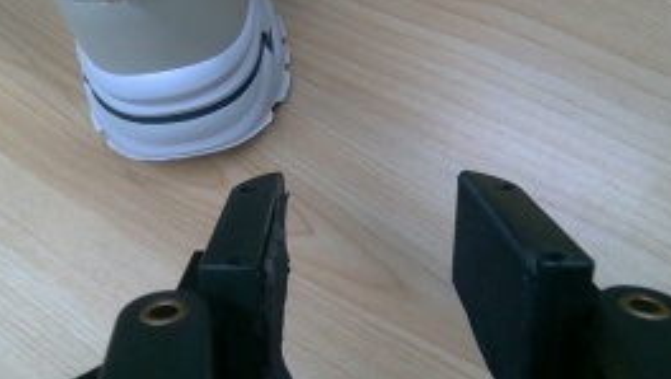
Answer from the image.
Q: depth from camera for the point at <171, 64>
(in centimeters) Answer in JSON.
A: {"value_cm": 18.0}
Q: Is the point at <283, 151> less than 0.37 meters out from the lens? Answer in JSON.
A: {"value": true}
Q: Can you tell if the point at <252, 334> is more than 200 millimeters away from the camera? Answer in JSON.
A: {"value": false}
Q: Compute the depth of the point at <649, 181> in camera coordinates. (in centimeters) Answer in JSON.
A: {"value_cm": 21.1}
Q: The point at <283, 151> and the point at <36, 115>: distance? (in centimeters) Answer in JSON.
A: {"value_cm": 10.8}
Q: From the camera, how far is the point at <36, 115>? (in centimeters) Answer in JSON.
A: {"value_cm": 23.1}
